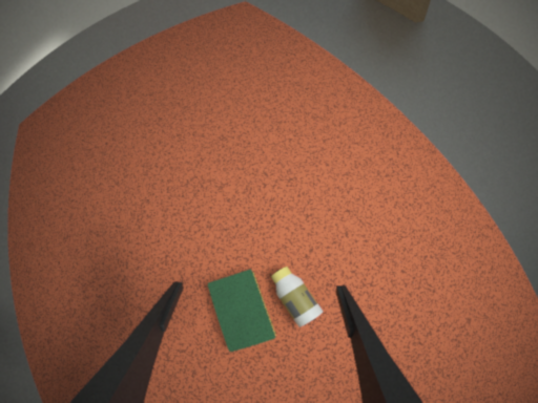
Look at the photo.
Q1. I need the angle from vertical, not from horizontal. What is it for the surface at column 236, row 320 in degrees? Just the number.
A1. 90

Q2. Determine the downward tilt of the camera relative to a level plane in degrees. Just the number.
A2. 65

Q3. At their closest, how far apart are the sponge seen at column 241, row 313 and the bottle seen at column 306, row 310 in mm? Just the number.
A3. 24

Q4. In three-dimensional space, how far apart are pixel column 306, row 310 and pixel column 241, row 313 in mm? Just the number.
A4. 97

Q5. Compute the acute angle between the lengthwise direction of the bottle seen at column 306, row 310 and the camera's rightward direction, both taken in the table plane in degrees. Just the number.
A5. 58

